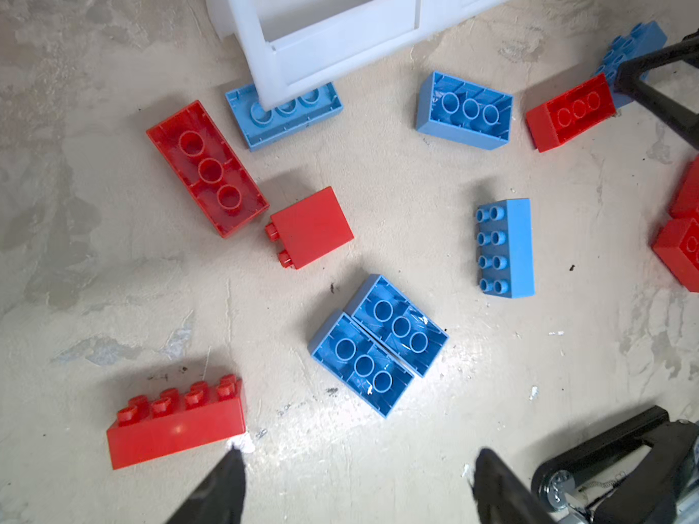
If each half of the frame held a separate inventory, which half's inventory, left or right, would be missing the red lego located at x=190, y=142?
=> Right.
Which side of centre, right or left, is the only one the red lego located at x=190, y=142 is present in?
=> Left.
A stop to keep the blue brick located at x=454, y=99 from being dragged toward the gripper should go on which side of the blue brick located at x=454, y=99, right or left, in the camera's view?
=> Left.
